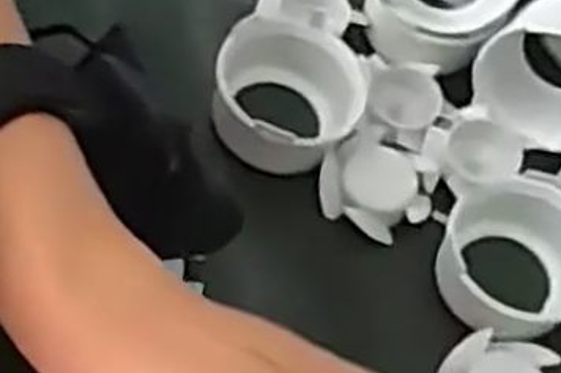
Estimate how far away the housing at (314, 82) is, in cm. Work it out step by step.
Endpoints: (287, 19), (287, 176)
Real size ≈ 5.7 cm
Size in pixels = 176 - 19 = 157 px
Focal length ≈ 1070 px
Depth = focal length * real size / size in pixels = 1070 * 5.7 / 157 = 38.8 cm
